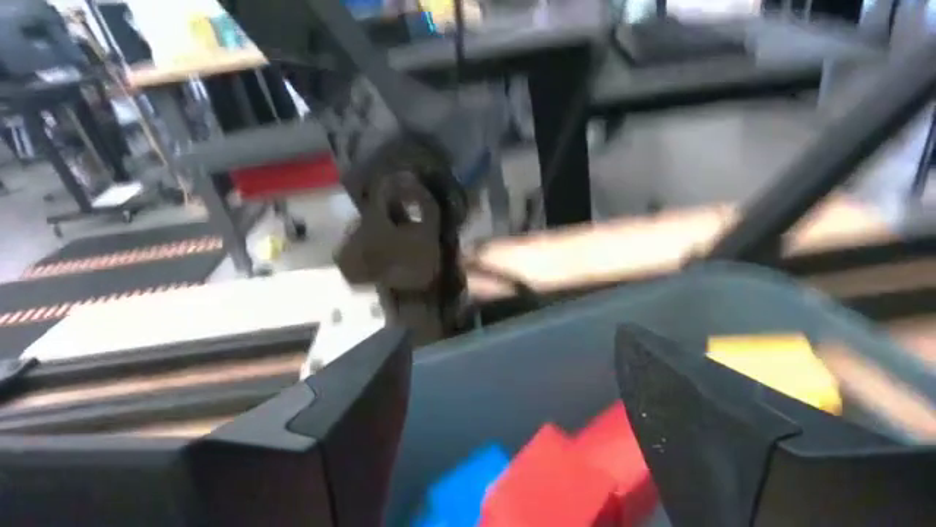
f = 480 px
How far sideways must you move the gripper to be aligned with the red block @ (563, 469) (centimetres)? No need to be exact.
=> Roughly 2 cm right for the red block @ (563, 469).
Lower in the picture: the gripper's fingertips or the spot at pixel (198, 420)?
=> In the picture, the spot at pixel (198, 420) appears lower than the gripper's fingertips.
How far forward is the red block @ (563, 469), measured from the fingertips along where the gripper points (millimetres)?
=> Estimated 39 mm.
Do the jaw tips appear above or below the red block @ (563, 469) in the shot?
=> The jaw tips appear above the red block @ (563, 469) in the shot.
